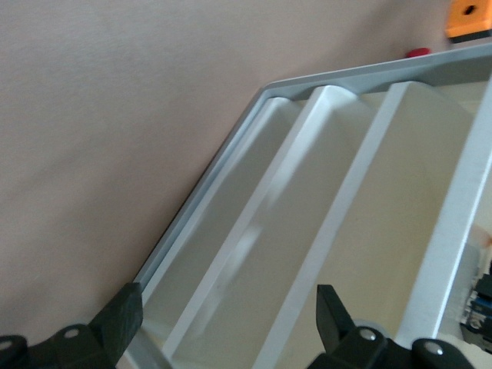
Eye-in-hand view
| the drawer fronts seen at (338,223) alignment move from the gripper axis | 6.9 cm to the right and 3.7 cm up |
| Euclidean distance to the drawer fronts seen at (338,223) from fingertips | 8.4 cm |
